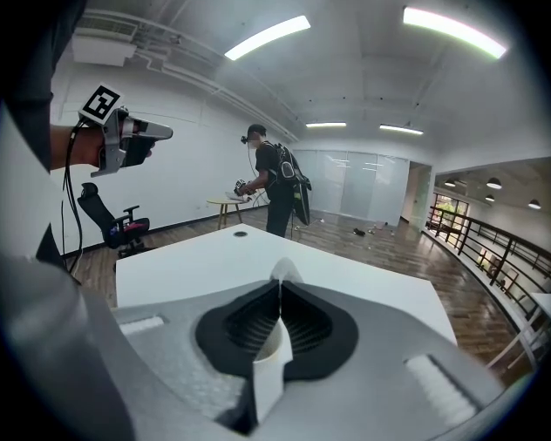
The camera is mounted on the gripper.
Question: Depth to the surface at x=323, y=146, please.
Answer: Looks like 409.1 cm.

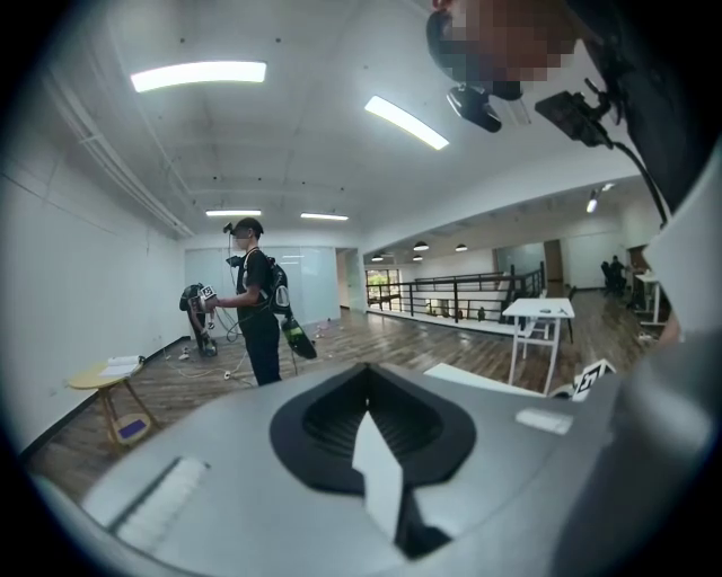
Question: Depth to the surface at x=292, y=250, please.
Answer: Looks like 439.9 cm.

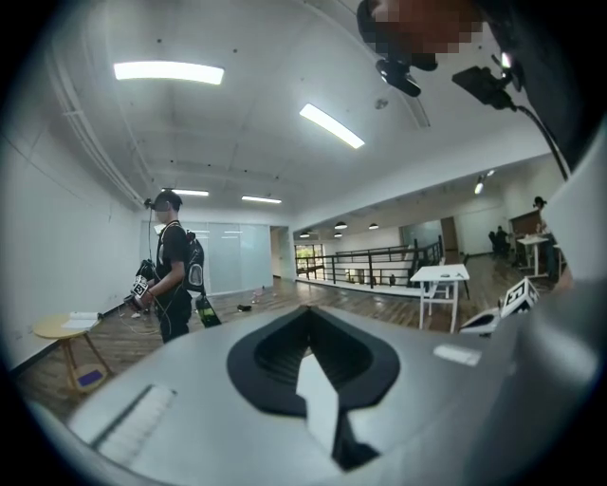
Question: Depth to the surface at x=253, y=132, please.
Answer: Looks like 241.4 cm.

